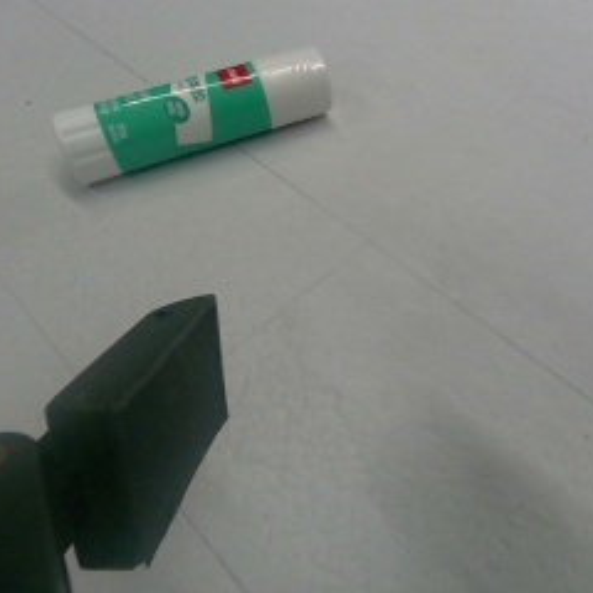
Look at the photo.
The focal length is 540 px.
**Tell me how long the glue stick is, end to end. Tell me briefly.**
Approximately 9.6 cm.

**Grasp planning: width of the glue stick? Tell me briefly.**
I'd estimate 2.3 cm.

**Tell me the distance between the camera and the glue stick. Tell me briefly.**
18.7 cm, roughly.

